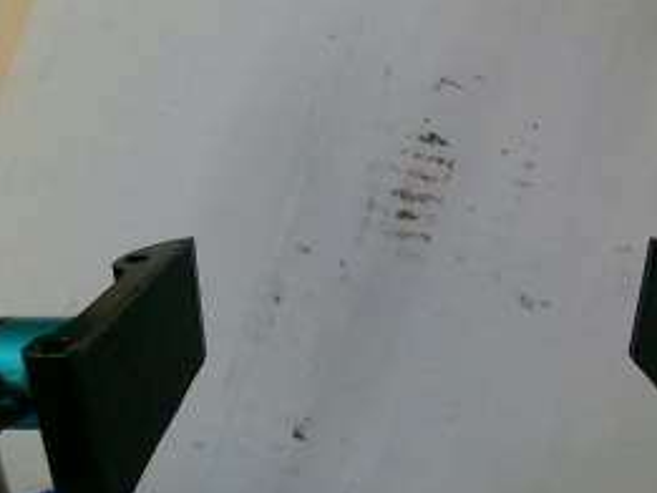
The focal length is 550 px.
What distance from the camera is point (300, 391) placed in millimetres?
306

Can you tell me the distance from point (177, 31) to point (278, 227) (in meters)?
0.14

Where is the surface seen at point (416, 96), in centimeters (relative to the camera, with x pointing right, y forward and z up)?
(5.0, 30.7, 8.5)

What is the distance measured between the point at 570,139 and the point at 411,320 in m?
0.13

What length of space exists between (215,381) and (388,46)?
8.48 inches

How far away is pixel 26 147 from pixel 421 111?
0.24 meters

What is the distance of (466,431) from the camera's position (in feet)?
0.94

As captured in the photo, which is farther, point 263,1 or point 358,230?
point 263,1

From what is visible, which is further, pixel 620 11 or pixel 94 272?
pixel 94 272

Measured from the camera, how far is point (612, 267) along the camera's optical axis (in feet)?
0.92

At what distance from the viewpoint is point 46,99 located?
0.35m

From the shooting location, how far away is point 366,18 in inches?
12.46

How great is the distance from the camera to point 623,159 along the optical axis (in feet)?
0.93

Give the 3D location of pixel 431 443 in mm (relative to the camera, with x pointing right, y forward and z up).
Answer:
(56, 291, -107)

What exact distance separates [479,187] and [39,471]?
30.4 cm

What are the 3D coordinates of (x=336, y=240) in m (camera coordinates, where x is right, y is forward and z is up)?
(0.005, 0.309, 0.003)

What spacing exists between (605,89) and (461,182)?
0.09 metres

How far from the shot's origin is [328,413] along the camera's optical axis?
0.30 meters

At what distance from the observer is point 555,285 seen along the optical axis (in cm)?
28.5

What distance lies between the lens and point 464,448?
0.943ft

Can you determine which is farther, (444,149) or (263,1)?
(263,1)
